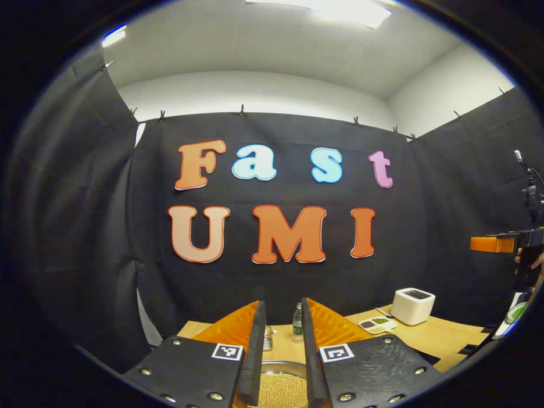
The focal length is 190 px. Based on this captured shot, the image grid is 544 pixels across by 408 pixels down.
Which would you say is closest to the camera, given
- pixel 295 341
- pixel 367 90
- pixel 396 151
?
pixel 295 341

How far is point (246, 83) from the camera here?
5.134ft

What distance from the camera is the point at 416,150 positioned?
100.8 centimetres

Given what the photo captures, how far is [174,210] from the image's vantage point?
33.04 inches

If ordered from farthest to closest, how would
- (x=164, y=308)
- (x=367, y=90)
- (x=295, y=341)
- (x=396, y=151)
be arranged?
(x=367, y=90)
(x=396, y=151)
(x=164, y=308)
(x=295, y=341)

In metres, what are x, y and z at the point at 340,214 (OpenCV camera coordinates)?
(0.367, 0.064, 0.942)

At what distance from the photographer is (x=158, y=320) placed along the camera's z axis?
74.2cm

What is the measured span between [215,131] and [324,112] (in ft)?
4.183

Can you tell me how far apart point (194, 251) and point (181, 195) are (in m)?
0.330

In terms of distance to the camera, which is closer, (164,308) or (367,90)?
(164,308)

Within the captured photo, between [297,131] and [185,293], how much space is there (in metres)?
1.206

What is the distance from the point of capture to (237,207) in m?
0.900

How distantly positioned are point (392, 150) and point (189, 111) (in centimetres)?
174.3

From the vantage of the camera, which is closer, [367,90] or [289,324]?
[289,324]

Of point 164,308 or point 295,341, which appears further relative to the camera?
point 164,308

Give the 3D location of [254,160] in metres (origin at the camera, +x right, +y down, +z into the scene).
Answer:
(-0.092, -0.257, 0.930)

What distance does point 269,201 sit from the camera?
0.924 m

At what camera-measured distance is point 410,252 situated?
2.975 ft

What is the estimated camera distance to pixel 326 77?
69.20 inches

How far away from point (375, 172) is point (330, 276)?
0.745m

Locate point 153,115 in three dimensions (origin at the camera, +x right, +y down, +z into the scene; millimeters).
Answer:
(-1166, -990, 1351)

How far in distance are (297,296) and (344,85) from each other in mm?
2679

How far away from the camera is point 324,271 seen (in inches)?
34.66
